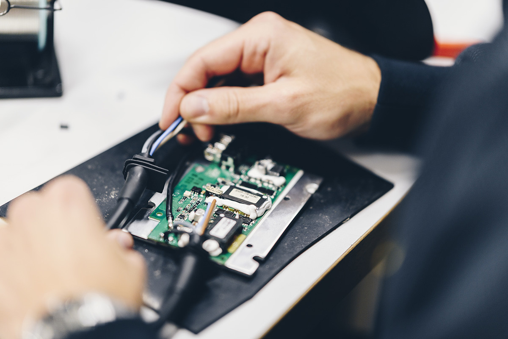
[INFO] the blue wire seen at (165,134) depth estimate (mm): 371
